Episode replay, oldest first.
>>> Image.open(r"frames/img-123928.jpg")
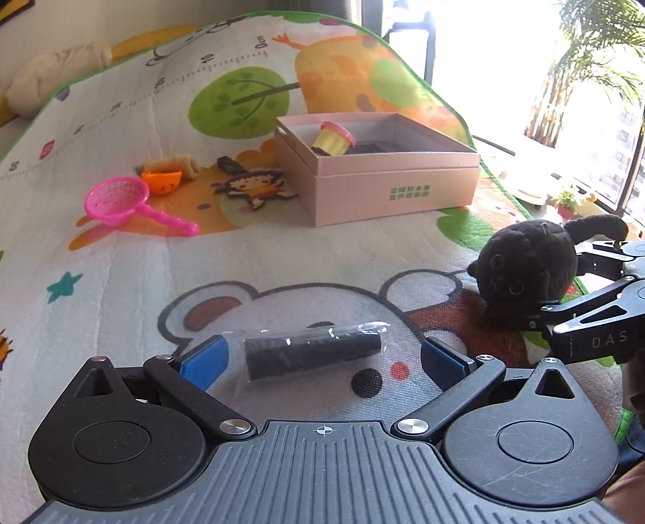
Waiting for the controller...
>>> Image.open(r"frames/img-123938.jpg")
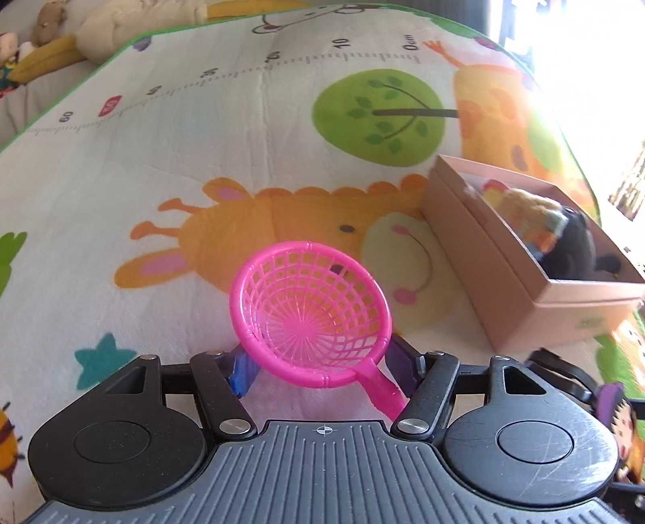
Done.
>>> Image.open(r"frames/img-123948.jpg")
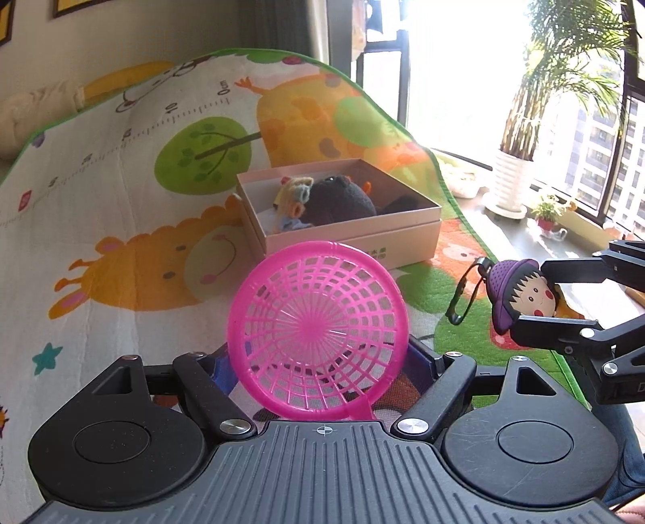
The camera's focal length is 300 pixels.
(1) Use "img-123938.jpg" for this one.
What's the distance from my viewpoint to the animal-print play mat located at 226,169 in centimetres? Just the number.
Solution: 33
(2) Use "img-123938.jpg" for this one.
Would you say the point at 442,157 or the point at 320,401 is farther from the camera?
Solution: point at 442,157
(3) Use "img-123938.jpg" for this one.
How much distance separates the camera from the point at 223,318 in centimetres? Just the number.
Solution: 18
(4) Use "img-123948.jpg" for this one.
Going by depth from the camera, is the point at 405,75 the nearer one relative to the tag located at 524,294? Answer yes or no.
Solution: no
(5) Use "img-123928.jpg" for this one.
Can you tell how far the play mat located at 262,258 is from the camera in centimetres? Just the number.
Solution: 25
